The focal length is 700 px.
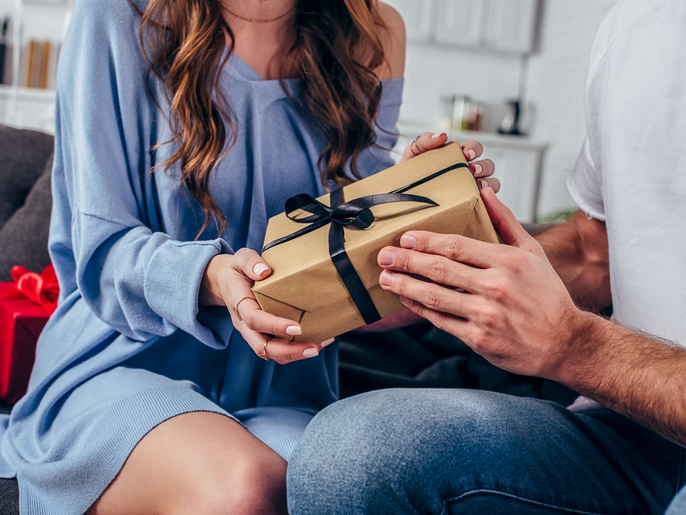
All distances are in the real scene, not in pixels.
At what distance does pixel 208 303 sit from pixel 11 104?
12.6ft

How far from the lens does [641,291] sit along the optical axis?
1061 mm

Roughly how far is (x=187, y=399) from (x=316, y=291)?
0.28 m

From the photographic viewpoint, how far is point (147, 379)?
993mm

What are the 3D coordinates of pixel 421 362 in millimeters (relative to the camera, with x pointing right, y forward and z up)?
(168, 1506, -224)

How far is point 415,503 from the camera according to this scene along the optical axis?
74 cm

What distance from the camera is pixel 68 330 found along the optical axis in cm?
116

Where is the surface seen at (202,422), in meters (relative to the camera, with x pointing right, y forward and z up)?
(-0.18, 0.88, -0.21)

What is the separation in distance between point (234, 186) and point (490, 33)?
457 centimetres

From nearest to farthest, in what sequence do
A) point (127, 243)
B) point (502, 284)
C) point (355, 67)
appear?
point (502, 284) < point (127, 243) < point (355, 67)

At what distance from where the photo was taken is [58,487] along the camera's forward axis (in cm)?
92

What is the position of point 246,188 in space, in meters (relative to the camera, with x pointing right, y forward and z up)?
(-0.16, 1.17, 0.11)

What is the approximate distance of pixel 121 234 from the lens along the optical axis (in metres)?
1.07

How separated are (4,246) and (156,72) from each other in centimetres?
67

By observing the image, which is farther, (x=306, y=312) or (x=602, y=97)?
(x=602, y=97)

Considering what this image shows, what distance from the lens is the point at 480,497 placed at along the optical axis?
2.52 ft

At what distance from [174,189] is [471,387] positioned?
71 cm

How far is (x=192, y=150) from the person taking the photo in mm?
1094

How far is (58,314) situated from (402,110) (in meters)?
4.57

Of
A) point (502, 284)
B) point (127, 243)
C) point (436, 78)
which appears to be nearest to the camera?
point (502, 284)

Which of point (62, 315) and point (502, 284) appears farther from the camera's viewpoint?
point (62, 315)

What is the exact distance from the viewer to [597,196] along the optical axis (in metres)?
1.25

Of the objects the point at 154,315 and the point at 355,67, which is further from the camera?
the point at 355,67
